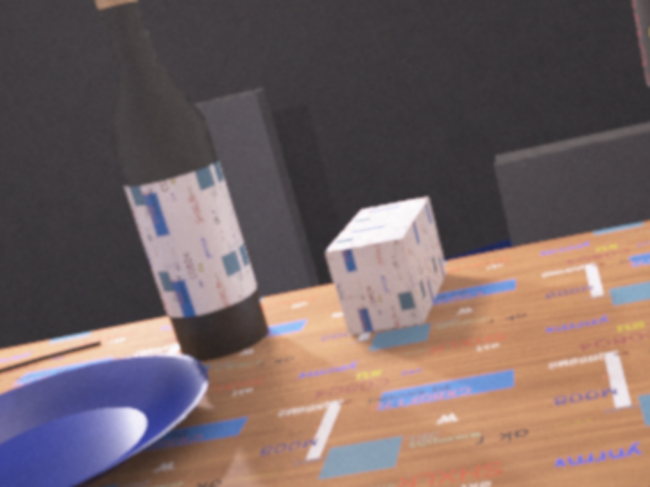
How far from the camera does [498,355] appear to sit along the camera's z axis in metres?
0.611

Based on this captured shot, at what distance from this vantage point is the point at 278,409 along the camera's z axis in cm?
62.8

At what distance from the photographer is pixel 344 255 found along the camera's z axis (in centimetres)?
71.0

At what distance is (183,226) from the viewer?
29.00 inches

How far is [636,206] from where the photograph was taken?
75.99 inches

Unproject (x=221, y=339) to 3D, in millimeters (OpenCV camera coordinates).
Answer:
(-83, 77, 759)

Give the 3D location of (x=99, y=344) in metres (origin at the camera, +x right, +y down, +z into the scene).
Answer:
(-0.209, 0.095, 0.893)

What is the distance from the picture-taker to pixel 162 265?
0.753m

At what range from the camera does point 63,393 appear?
74.1cm

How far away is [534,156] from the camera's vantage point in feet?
6.382
